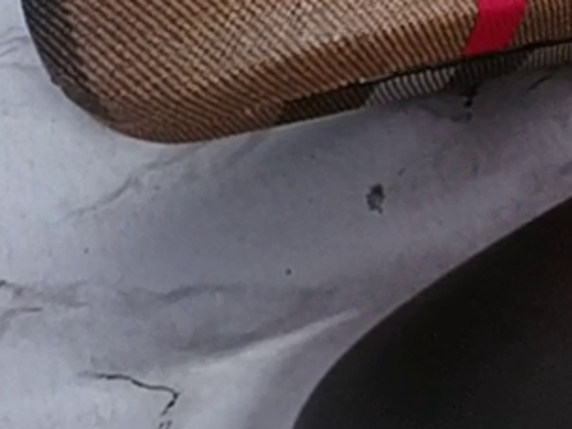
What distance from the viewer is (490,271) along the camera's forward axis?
106mm

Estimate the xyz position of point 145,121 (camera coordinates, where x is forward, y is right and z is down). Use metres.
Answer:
(0.092, -0.021, -0.014)

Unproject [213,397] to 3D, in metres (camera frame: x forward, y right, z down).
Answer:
(0.105, -0.013, 0.031)

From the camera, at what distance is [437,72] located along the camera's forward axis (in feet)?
0.344

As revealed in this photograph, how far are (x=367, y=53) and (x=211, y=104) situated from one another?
0.024 metres

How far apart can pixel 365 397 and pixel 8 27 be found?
0.328ft

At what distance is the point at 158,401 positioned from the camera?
104 millimetres

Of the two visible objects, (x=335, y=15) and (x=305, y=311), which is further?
(x=305, y=311)

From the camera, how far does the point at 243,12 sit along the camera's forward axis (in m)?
0.086

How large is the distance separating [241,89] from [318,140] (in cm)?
3.3

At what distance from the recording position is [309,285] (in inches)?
4.43

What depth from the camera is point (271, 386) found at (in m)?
0.107

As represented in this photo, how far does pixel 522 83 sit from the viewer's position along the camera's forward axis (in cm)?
12.9

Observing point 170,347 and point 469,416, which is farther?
point 170,347

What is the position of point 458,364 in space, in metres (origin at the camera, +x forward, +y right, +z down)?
(0.091, 0.026, 0.022)

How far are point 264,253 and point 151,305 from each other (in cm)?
2.2

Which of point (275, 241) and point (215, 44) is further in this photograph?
point (275, 241)

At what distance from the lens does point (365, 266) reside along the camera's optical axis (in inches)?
4.51

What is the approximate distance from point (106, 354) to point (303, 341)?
35mm

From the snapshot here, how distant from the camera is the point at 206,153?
0.117 metres
